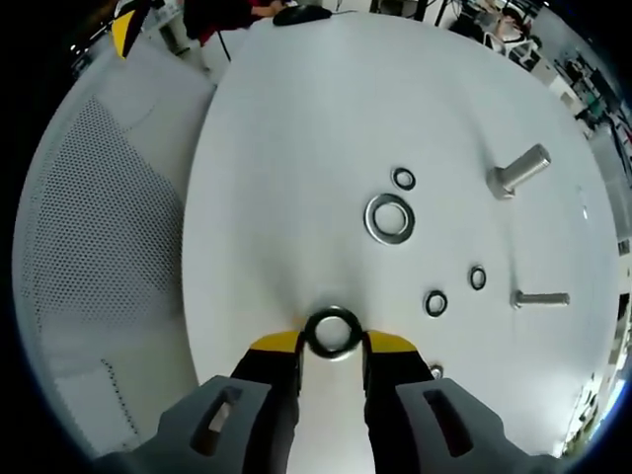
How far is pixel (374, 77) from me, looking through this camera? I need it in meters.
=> Relative to the camera, pixel (374, 77) sits at a depth of 0.169 meters.
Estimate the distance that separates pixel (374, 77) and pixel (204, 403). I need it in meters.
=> Going straight from pixel (374, 77) to pixel (204, 403) covers 0.274 meters.
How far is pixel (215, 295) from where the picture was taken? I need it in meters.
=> Measured from the camera, pixel (215, 295) is 0.130 meters away.
